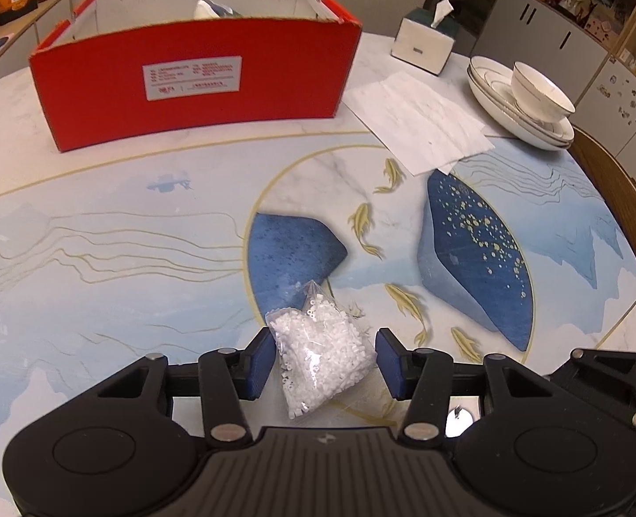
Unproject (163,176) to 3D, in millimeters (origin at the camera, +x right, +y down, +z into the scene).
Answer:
(-124, -65, 238)

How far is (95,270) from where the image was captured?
188 mm

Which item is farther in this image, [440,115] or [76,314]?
[440,115]

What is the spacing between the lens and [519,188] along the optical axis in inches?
12.92

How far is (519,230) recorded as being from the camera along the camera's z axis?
0.947 feet

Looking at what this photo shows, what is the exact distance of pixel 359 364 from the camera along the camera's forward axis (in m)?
0.153

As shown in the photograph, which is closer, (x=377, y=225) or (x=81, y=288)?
(x=81, y=288)

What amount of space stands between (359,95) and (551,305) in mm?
301

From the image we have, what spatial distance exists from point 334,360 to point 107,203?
0.670ft

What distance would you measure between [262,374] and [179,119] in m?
0.241

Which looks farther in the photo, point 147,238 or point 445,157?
point 445,157

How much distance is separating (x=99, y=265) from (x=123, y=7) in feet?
1.135

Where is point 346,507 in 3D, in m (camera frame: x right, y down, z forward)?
(0.004, 0.039, 0.041)

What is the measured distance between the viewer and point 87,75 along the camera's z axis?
18.1cm

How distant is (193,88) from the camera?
23.5cm

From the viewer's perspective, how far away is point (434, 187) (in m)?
0.291

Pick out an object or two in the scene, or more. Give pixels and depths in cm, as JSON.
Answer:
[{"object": "tissue box", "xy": [424, 44], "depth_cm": 40.4}, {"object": "open red box", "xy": [197, 77], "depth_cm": 22.7}, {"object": "bowl", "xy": [523, 104], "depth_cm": 36.4}]

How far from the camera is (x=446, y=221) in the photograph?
271 millimetres
